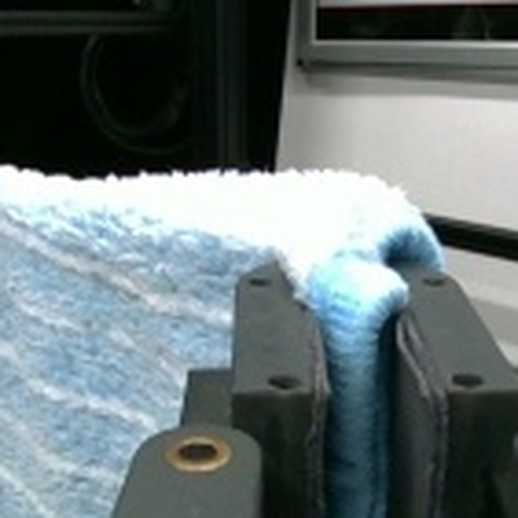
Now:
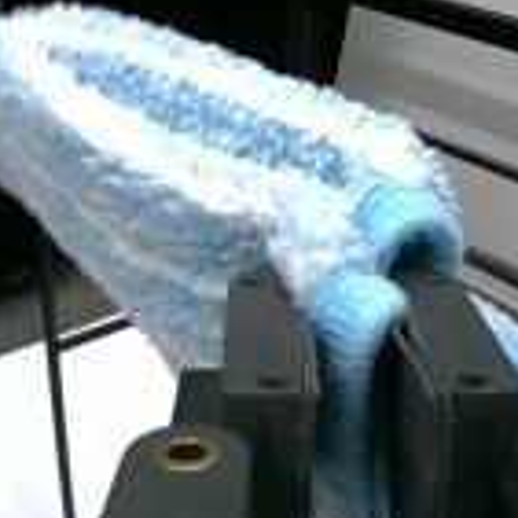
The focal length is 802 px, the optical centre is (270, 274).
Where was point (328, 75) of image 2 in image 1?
hidden
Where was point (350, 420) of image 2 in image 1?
moved
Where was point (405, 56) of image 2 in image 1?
hidden
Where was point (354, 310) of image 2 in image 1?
moved
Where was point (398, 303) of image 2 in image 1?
moved
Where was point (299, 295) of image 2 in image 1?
moved
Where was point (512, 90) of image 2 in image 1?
hidden
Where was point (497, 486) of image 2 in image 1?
on the gripper
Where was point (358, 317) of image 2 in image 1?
moved
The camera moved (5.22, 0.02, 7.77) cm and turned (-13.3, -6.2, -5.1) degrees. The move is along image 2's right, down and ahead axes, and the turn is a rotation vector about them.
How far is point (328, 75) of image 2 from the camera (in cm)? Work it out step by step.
Same point in image 1: hidden, so can't triangulate
Depth ≈ 152.7 cm
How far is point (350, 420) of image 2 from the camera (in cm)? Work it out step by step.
Same point in image 1: it moved, so can't triangulate
Depth ≈ 9.4 cm
